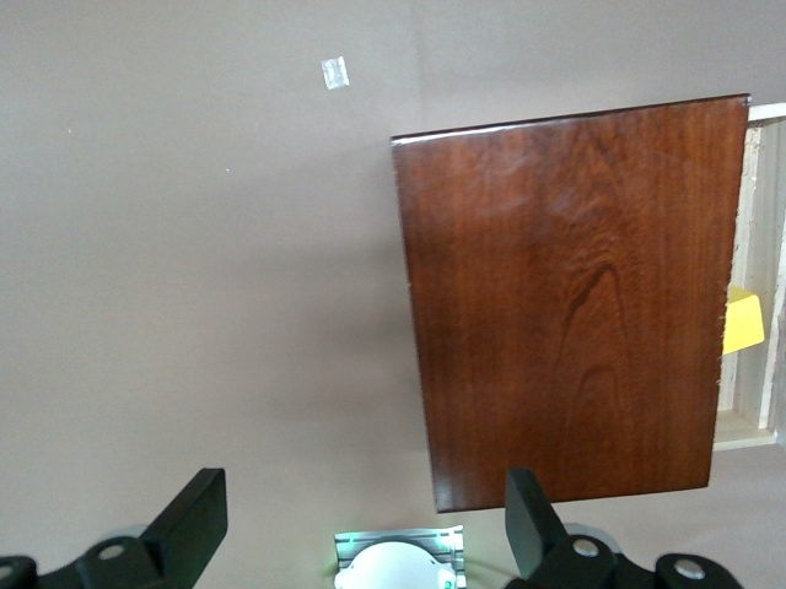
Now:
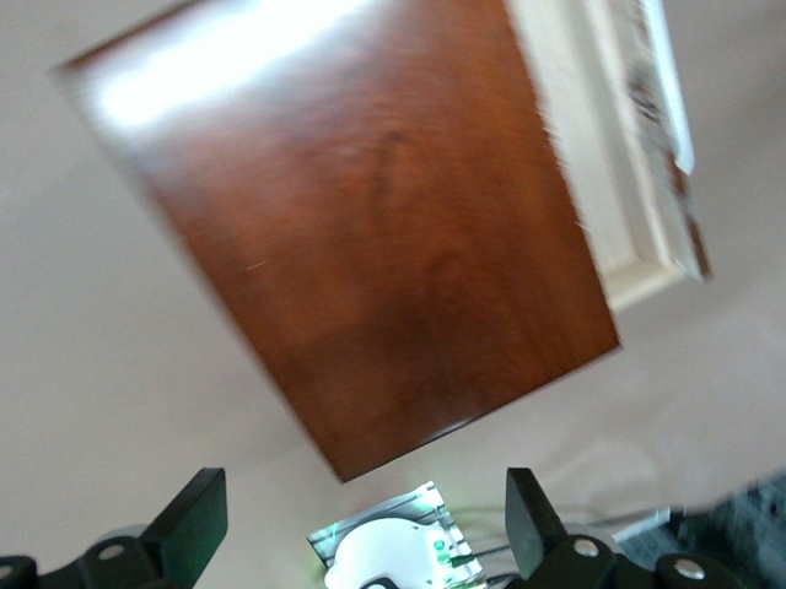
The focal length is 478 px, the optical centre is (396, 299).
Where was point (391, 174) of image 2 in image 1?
[592, 294]
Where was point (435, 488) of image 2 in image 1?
[461, 534]
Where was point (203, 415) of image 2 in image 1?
[299, 399]
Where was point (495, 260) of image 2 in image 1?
[640, 385]
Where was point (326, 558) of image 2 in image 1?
[341, 559]
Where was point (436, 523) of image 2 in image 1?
[449, 564]
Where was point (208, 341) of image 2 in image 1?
[332, 341]
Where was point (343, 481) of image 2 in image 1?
[440, 511]
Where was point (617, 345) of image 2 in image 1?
[705, 486]
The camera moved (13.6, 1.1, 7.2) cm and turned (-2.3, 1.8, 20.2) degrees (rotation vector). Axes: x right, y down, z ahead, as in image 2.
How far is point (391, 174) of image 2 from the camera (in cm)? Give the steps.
In image 1: (592, 294)
Lens distortion: small
With the camera's turn undone = (592, 294) rotated by (2.3, -1.8, -20.2) degrees = (559, 211)
Shift in x = 559 − 391 = 168 px
Pixels from centre = 559 − 396 = 163 px
Depth = (focal length × move right − pixels from centre × move ahead) ÷ shift = (478 × 13.6 − 163 × 7.2) ÷ 168 = (6500.8 − 1173.6) ÷ 168 = 5327.2 ÷ 168 = 31.7 cm
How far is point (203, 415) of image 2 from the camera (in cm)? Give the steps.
In image 1: (299, 399)
Lens distortion: small
With the camera's turn undone = (299, 399) rotated by (2.3, -1.8, -20.2) degrees = (322, 410)
Shift in x = 322 − 203 = 119 px
Pixels from centre = 322 − 396 = -74 px
Depth = (focal length × move right − pixels from centre × move ahead) ÷ shift = (478 × 13.6 − (-74) × 7.2) ÷ 119 = (6500.8 − (-532.8)) ÷ 119 = 7033.6 ÷ 119 = 59.1 cm
